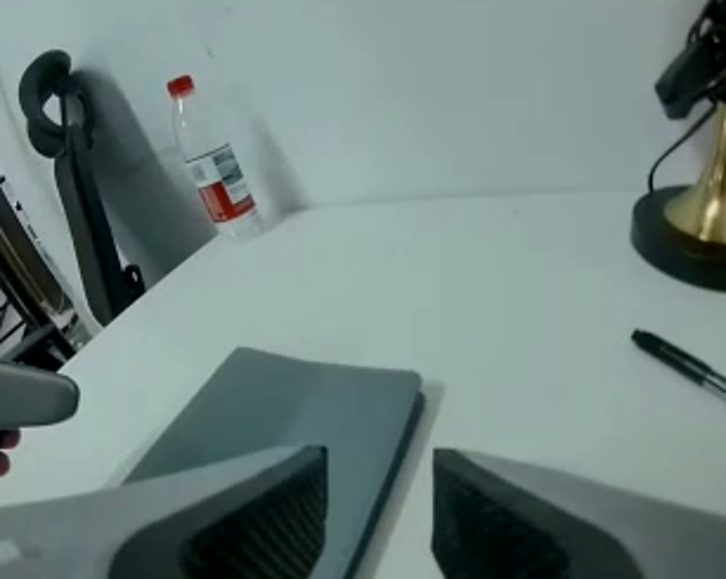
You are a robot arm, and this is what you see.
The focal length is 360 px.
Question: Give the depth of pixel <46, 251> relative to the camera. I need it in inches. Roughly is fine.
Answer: 57

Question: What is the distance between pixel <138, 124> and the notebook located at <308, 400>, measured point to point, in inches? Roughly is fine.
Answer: 27

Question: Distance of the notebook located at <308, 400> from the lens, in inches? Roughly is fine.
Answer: 8

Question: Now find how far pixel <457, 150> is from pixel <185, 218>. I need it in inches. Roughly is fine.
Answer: 23

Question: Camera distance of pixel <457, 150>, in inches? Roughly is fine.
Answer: 15

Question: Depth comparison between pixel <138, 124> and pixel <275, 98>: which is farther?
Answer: pixel <138, 124>

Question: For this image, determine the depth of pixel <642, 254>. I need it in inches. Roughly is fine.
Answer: 9

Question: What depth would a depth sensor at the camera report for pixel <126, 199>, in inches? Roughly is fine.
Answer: 30

